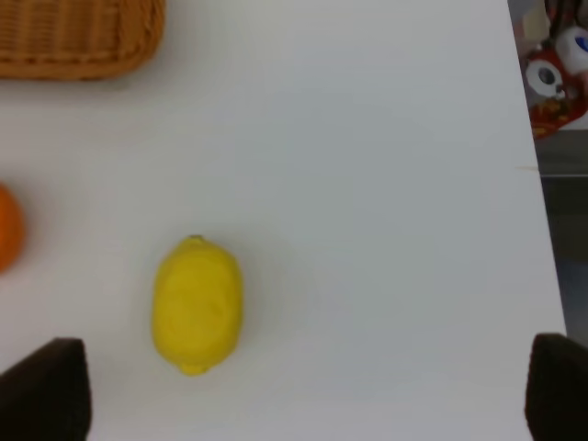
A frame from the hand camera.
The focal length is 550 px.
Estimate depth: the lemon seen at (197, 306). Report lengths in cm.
Relative to the camera, the lemon seen at (197, 306) sits at a depth of 33.6 centimeters.
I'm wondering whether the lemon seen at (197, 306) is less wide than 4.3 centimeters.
No
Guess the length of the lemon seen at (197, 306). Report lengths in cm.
Measured end to end, the lemon seen at (197, 306) is approximately 8.8 centimeters.
